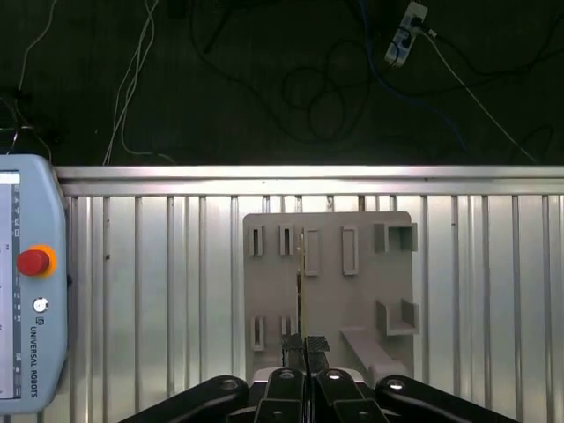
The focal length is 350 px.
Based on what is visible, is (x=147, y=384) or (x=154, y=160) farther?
(x=154, y=160)

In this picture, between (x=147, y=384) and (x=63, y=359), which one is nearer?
(x=63, y=359)

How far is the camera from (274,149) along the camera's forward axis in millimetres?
1280

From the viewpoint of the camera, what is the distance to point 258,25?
1291 millimetres

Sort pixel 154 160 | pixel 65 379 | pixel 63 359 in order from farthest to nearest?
pixel 154 160
pixel 65 379
pixel 63 359

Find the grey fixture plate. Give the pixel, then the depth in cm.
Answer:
(352, 291), 42.8 cm

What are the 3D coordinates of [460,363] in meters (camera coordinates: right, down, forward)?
(0.227, 0.185, 0.436)

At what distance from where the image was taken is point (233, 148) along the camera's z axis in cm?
127.6

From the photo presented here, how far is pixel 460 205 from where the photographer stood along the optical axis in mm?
442

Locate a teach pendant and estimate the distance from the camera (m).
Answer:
[26,282], 0.394 m

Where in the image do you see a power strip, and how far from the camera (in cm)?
(404, 35), 127.4 cm

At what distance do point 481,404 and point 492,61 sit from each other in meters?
1.316

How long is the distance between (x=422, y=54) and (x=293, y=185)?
115.3cm

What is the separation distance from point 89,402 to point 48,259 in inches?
7.32

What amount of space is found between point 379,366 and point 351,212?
7.51 inches

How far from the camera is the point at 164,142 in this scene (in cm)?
127.3

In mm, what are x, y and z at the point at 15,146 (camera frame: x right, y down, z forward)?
(-966, -255, 1258)

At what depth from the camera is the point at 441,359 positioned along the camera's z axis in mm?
435

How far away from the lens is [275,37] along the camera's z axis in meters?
1.291

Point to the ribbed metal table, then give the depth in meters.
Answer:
(476, 291), 0.439 meters

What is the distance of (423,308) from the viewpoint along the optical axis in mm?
437
